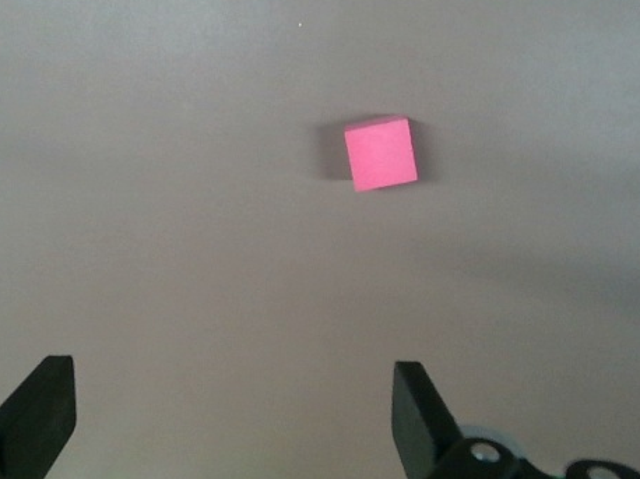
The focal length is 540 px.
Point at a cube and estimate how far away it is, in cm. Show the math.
Location: (380, 144)
Endpoints: (375, 118), (387, 186)
Apparent size = sqrt((387 - 375)**2 + (186 - 118)**2) = 69 px
True size ~ 6.5 cm
Distance = focal length * true size / apparent size = 540 * 6.5 / 69 = 50.9 cm
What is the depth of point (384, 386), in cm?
61.8
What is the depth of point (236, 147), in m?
0.588
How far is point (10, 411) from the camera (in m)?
0.119
